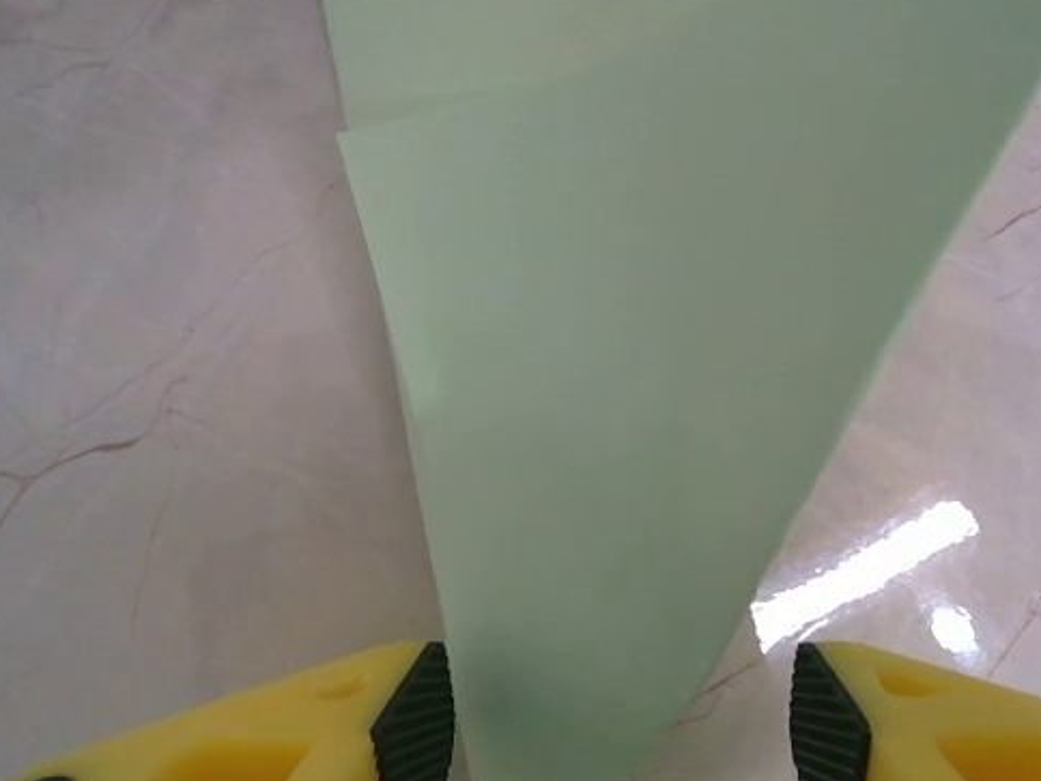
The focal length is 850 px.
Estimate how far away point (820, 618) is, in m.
0.11
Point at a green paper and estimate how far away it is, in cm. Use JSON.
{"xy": [652, 261], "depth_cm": 11.1}
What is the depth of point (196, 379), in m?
0.10
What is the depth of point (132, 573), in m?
0.10
